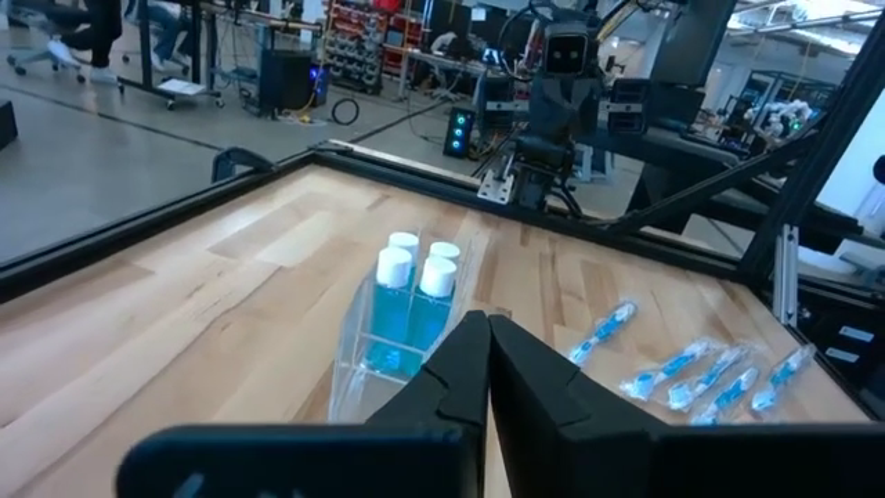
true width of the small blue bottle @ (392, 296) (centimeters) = 2.4
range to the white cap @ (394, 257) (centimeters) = 28.7
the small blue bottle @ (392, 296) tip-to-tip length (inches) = 3.4
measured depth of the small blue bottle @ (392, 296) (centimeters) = 29.4
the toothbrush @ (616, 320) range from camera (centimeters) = 45.3
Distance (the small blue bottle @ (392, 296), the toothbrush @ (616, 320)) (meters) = 0.265
